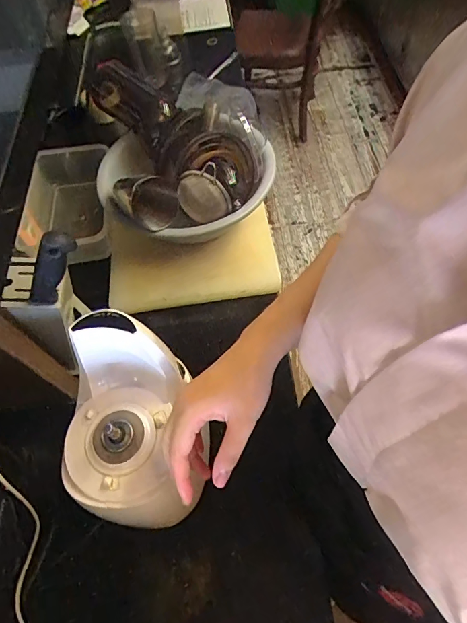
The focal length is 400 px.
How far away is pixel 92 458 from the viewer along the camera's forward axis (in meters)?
0.424

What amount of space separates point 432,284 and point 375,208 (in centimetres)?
6.9

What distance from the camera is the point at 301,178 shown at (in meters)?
2.114

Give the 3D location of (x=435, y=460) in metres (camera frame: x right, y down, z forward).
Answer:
(0.099, 0.073, 0.195)

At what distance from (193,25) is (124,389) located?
1231 millimetres

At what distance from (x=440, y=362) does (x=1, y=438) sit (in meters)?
0.626

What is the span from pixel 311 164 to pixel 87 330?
2.035 metres

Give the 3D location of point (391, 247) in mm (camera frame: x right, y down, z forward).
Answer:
(94, -38, 237)

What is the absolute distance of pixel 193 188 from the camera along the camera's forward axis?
24.29 inches

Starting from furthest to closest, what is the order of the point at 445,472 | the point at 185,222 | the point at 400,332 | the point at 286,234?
the point at 286,234
the point at 185,222
the point at 400,332
the point at 445,472

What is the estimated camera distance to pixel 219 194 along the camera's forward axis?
62.5cm

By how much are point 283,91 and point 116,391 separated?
2.304m

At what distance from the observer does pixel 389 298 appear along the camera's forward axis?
23.0 cm

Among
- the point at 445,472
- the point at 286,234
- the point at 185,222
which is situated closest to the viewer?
the point at 445,472

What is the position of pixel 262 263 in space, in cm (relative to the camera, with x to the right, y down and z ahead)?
(5.1, -8.3, 68.9)

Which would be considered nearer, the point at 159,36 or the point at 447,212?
the point at 447,212

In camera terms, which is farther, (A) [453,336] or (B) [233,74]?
(B) [233,74]

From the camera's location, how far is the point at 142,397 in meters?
0.457

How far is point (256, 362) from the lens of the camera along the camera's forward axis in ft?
1.220

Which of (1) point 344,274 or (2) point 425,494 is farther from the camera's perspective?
(1) point 344,274

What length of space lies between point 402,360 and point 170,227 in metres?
0.484

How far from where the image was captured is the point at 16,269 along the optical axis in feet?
1.635

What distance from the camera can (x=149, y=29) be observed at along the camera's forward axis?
1004 mm
